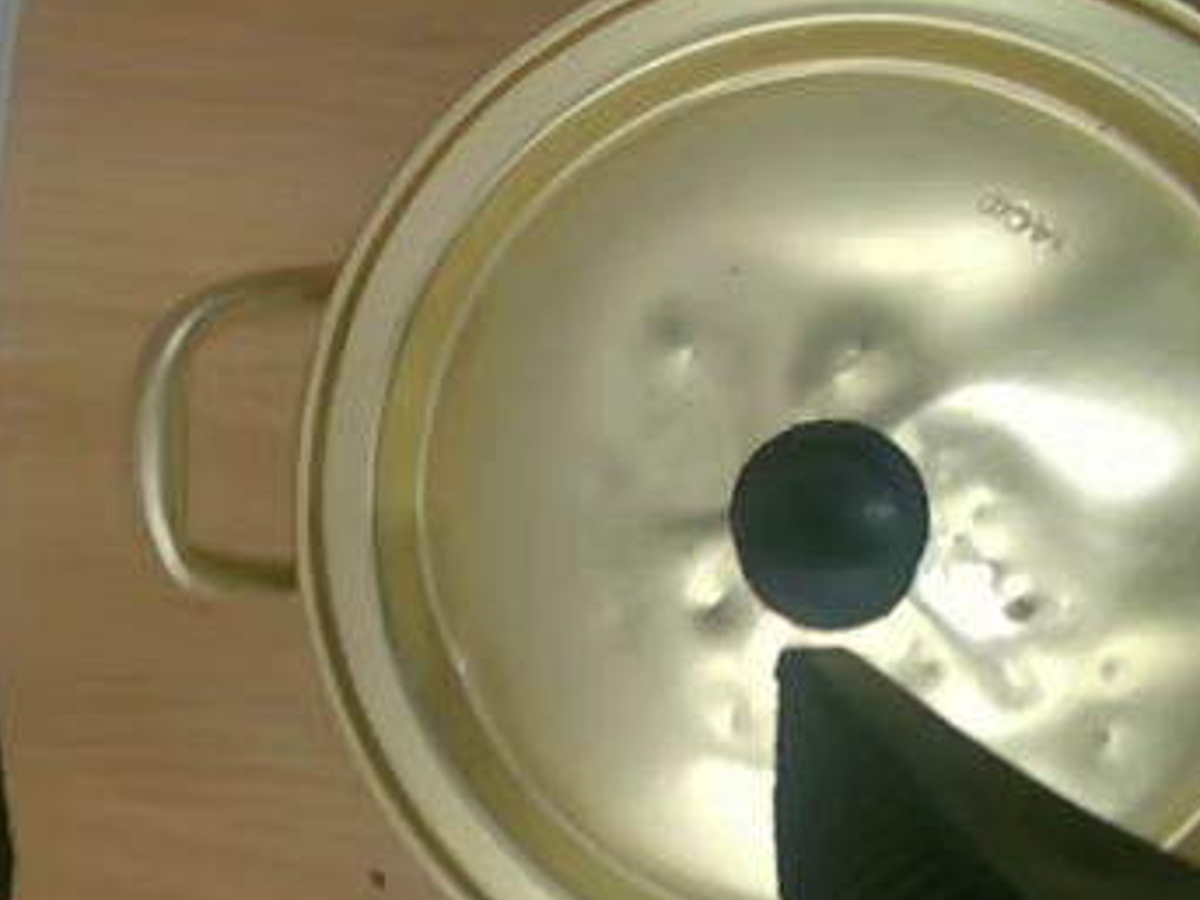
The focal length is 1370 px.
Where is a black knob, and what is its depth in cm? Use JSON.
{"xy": [830, 523], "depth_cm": 17.7}
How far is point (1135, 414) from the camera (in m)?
0.191
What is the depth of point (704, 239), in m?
0.204
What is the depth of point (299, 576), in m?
0.217
